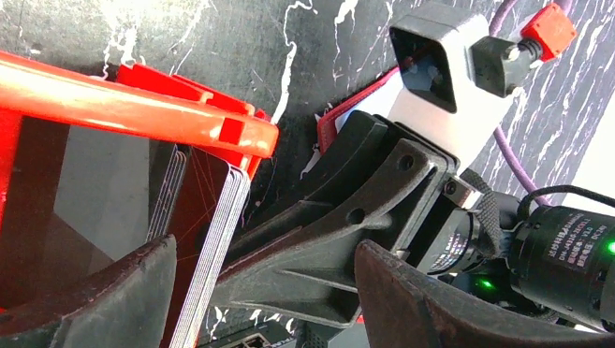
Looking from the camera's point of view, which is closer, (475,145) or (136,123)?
(136,123)

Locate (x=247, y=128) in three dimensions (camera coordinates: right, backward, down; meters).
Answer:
(-0.017, -0.117, -0.013)

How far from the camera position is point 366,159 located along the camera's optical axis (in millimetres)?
214

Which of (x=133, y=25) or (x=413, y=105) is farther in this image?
(x=413, y=105)

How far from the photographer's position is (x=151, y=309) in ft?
0.388

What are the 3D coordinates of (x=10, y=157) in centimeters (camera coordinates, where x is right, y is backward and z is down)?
(-10.9, -13.9, -0.6)

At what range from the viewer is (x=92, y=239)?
173 mm

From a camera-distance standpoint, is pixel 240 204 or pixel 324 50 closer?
pixel 240 204

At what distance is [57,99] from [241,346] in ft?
0.727

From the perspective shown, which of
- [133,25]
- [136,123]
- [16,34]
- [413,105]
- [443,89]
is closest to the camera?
[136,123]

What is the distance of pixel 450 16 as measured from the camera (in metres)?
0.187

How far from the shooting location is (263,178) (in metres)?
0.236

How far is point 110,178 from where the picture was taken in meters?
0.171

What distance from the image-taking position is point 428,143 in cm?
19.8

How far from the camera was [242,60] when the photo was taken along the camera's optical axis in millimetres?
200

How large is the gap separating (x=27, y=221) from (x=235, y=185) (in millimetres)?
86

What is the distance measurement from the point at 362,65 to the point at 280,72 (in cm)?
6.8

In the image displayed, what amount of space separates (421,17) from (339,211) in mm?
98

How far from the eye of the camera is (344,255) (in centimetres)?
20.1

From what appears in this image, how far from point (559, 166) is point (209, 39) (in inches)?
26.55

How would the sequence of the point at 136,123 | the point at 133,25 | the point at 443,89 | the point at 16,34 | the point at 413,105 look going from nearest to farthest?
1. the point at 136,123
2. the point at 16,34
3. the point at 133,25
4. the point at 443,89
5. the point at 413,105

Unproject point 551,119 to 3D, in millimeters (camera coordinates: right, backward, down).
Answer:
(323, -570, -72)

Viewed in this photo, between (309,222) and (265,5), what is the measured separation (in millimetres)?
109
